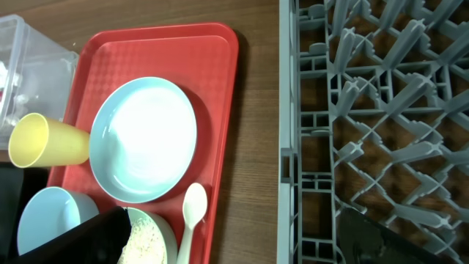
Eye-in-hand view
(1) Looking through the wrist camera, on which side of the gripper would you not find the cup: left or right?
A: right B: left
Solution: A
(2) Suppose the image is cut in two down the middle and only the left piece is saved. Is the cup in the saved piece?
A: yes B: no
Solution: A
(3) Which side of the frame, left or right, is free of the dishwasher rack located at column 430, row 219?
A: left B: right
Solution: A
